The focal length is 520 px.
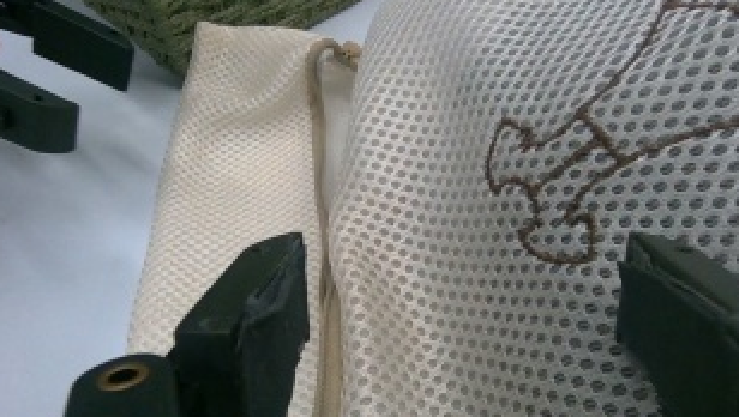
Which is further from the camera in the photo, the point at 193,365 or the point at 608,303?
the point at 608,303

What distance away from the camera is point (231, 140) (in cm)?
26.2

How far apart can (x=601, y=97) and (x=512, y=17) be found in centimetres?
4.7

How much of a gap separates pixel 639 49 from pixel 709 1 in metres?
0.020

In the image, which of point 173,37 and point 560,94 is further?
point 173,37

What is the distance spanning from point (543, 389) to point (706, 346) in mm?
40

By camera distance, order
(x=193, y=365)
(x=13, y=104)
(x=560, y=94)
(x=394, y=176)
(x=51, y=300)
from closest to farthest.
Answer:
(x=193, y=365) < (x=560, y=94) < (x=394, y=176) < (x=13, y=104) < (x=51, y=300)

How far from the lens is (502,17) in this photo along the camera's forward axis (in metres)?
0.171

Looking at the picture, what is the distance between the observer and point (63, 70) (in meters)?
0.353

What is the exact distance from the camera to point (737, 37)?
121 millimetres

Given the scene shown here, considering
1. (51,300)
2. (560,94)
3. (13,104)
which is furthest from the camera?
(51,300)

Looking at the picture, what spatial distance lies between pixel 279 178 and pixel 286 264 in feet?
0.510

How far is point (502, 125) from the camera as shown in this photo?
0.154m

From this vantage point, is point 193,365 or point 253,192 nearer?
point 193,365

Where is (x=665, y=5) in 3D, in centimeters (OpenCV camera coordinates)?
(8.1, -5.5, 13.8)

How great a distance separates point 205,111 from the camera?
10.65 inches

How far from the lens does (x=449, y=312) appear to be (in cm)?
14.2

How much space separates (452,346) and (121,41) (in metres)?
0.190

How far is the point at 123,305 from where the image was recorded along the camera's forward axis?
0.737 feet

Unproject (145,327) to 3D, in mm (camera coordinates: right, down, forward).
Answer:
(-79, 43, 191)

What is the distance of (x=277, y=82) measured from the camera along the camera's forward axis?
26.8 centimetres

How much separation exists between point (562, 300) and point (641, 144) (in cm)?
4.8

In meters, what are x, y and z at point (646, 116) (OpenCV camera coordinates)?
(0.070, -0.024, 0.127)
